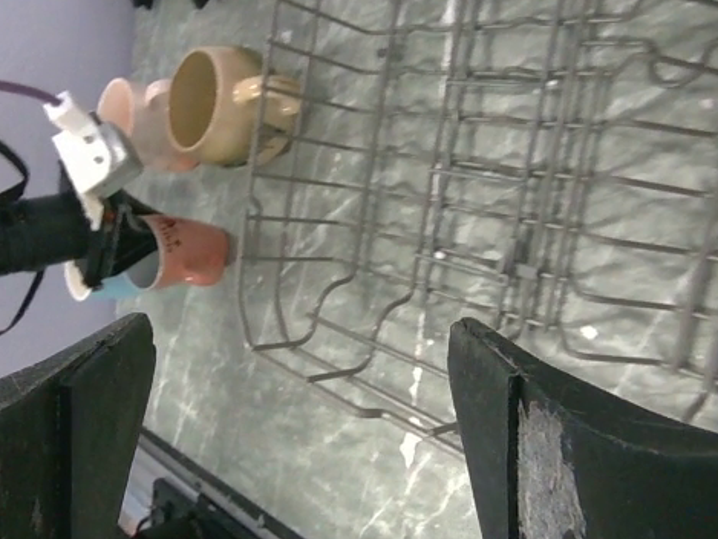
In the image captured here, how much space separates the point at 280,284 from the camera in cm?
53.7

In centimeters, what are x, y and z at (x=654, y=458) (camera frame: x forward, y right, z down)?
(6.4, 3.0, 1.9)

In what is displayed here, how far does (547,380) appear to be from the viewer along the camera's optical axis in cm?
10.2

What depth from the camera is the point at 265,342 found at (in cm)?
55.4

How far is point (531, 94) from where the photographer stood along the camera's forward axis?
368mm

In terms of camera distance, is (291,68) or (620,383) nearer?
(620,383)

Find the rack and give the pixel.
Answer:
(512, 121)

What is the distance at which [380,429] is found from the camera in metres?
0.454

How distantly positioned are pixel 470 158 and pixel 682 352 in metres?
0.169

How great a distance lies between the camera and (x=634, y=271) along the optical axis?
12.91 inches

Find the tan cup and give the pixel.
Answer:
[213,106]

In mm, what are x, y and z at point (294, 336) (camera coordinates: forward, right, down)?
(526, -57, 58)

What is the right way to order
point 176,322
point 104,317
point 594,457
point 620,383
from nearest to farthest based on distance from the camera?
1. point 594,457
2. point 620,383
3. point 176,322
4. point 104,317

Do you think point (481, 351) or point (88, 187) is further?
point (88, 187)

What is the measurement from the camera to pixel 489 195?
38.9 cm

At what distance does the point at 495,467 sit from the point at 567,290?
25.8cm

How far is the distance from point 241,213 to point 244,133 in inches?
4.96

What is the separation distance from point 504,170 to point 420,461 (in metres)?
0.208

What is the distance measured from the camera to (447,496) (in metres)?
0.412
